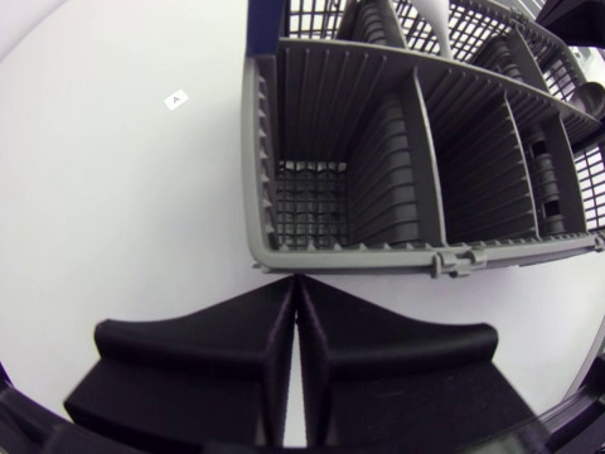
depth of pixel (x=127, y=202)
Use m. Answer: Somewhere near 0.186 m.
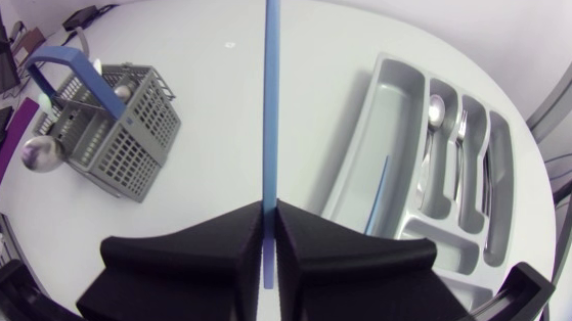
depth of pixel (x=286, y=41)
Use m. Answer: Somewhere near 0.424 m.
